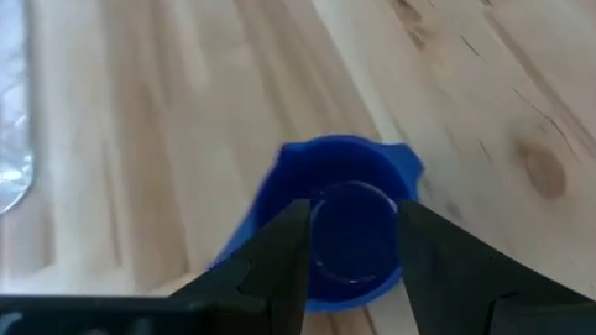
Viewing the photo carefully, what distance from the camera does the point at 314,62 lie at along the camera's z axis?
0.854 feet

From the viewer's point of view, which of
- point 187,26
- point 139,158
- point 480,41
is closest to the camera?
point 480,41

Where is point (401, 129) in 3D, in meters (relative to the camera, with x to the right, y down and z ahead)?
(0.060, -0.022, 0.226)

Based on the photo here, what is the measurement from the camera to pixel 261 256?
73 millimetres

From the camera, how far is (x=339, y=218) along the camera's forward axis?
0.20m

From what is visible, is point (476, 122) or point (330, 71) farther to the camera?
point (330, 71)

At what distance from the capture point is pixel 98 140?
0.975ft

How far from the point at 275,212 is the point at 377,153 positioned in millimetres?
56

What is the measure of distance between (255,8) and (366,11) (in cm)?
8.5

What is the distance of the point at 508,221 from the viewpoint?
19.3 centimetres

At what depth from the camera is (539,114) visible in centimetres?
20.4

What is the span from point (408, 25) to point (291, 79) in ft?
0.27

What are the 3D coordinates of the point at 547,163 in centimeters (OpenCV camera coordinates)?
(12.7, -0.2, 19.5)

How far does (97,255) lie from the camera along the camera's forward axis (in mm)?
265

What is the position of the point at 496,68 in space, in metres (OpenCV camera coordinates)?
(0.114, -0.057, 0.219)

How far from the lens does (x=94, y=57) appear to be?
0.33 meters

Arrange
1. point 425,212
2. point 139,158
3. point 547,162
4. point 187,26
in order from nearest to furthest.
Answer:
point 425,212, point 547,162, point 139,158, point 187,26

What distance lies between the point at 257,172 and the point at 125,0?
0.21 m

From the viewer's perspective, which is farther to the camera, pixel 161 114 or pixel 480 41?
pixel 161 114

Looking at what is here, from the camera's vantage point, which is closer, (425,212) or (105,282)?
(425,212)

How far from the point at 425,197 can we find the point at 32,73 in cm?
33.6

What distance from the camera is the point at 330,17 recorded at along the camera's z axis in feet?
0.88

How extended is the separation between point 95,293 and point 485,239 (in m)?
0.23
